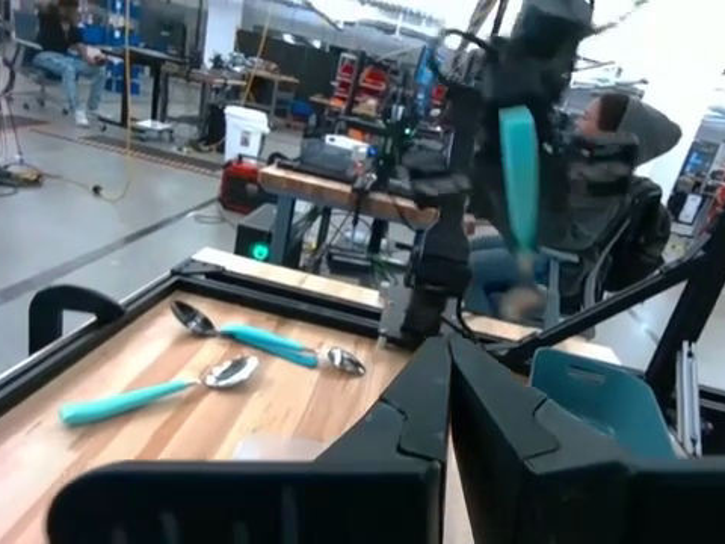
The photo places the point at <151, 245> at a depth of 3.11 metres.
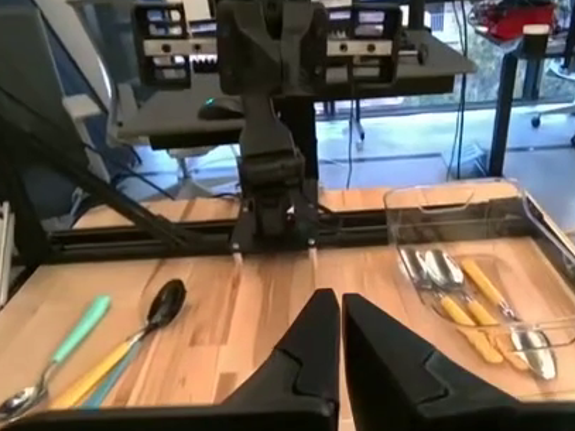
The photo places the point at <562, 300> at a depth of 0.51 metres.
